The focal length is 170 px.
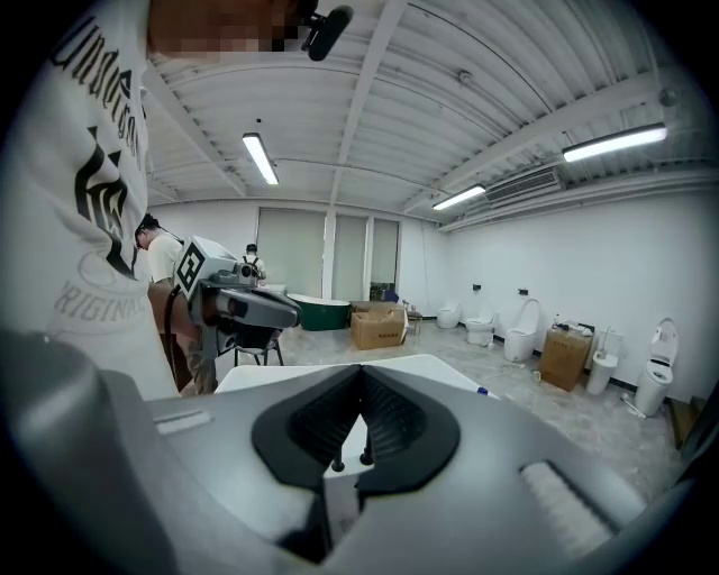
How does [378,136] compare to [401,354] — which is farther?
[401,354]

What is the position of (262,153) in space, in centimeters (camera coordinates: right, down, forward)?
(-122.0, -157.1, 158.9)

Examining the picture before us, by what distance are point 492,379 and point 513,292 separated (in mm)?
1966

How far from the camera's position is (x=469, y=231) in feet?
12.732

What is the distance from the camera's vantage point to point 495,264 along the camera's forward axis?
10.264ft

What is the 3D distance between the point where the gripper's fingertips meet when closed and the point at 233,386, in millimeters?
1136

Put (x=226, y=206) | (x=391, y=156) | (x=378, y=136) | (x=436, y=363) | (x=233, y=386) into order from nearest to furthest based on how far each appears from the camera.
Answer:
(x=233, y=386) → (x=436, y=363) → (x=378, y=136) → (x=391, y=156) → (x=226, y=206)

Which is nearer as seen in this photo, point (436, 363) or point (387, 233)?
point (436, 363)

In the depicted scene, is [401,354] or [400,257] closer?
[401,354]

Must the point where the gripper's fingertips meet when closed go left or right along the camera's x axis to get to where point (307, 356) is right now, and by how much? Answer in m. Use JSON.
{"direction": "left", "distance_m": 0.781}

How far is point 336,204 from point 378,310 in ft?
8.826

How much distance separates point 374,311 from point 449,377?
2.006 m

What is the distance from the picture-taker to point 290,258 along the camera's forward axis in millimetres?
3797

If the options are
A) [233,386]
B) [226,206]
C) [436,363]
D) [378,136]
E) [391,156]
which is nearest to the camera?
[233,386]

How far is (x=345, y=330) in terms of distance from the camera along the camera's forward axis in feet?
11.312

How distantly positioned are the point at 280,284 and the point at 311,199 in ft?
6.853

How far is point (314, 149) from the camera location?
2047mm

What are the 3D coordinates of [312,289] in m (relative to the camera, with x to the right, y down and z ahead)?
(-1.187, 0.174, 3.958)

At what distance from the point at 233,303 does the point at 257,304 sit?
0.122 ft

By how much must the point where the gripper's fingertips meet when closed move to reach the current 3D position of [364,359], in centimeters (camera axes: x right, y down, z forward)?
(3.8, 106.4, 218.2)

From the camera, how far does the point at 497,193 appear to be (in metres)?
2.293

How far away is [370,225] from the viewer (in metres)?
4.099

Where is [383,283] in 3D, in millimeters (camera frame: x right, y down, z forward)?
(553, 43, 4359)

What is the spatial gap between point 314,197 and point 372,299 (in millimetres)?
2840

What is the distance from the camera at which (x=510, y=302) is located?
9.008ft

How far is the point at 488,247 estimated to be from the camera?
3.337m

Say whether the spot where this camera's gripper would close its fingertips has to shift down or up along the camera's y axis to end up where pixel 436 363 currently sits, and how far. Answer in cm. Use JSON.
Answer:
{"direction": "down", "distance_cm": 59.5}
